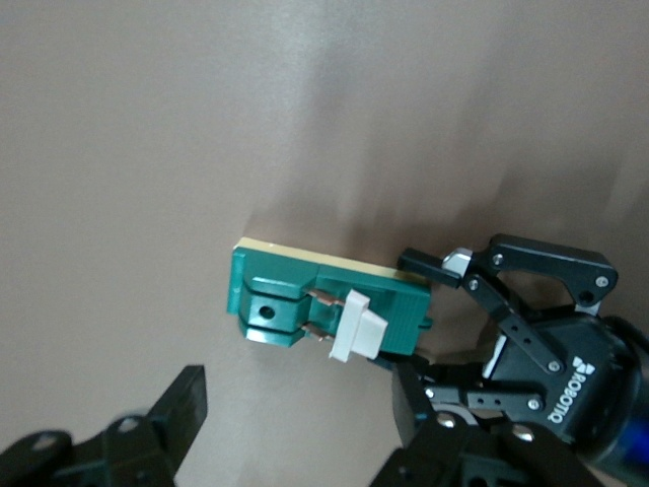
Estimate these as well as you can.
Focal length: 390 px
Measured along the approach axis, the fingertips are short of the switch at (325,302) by 0.05 m.
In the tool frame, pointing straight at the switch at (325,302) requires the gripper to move up.
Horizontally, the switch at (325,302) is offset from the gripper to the right.
